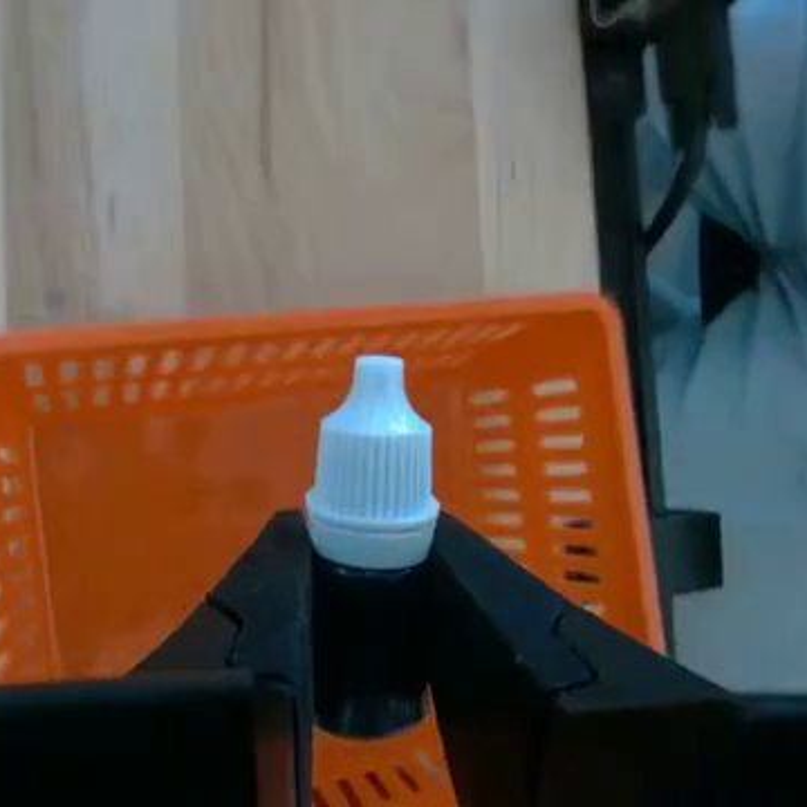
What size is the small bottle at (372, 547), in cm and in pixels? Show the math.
Actual size ≈ 4.7 cm
Edges: (372, 357), (372, 736)
Size in pixels = 736 - 357 = 379 px
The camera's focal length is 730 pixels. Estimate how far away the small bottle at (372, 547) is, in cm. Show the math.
Distance = focal length · actual size / size in pixels = 730 · 4.7 / 379 = 9.1 cm
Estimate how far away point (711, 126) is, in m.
0.222
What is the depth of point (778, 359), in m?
0.597
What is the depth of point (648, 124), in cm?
24.2
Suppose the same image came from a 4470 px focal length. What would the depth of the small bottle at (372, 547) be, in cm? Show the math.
Distance = focal length · actual size / size in pixels = 4470 · 4.7 / 379 = 55.4 cm
